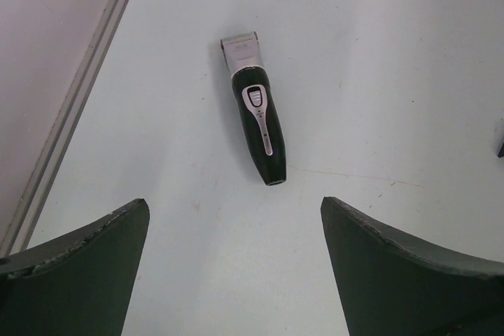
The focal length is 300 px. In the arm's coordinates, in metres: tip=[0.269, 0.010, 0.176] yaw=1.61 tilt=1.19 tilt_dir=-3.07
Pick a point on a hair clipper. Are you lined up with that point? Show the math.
Hair clipper: pixel (258, 111)
Going straight down, the gripper lands at: (249, 238)
Error right in the picture ≈ 0.012 m
Error up in the picture ≈ 0.121 m
Picture right, in the arm's axes = (cos(yaw), sin(yaw)) = (cos(1.61), sin(1.61)) = (-0.039, 0.999)
Picture up, in the arm's axes = (-sin(yaw), cos(yaw)) = (-0.999, -0.039)
Move = error right * picture right + error up * picture up = 0.012 * (-0.039, 0.999) + 0.121 * (-0.999, -0.039) = (-0.121, 0.007) m
New position = tip + move = (0.269, 0.010) + (-0.121, 0.007) = (0.148, 0.017) m
Distance to move = sqrt((-0.121)^2 + 0.007^2) = 0.121 m
Lined up (within 0.02 m)? 0.121 >= 0.02, so no
